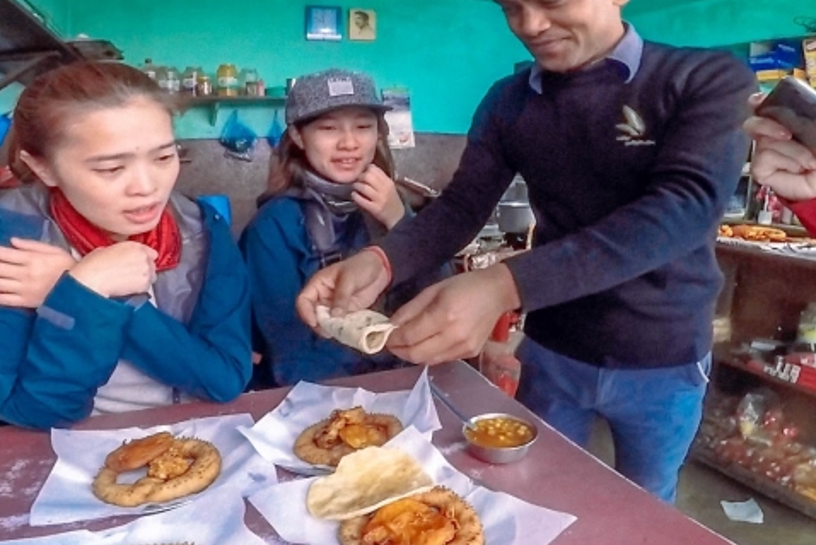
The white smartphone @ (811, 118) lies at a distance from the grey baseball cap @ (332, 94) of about 106 centimetres.
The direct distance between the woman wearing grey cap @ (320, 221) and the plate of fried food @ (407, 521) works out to 93 centimetres.
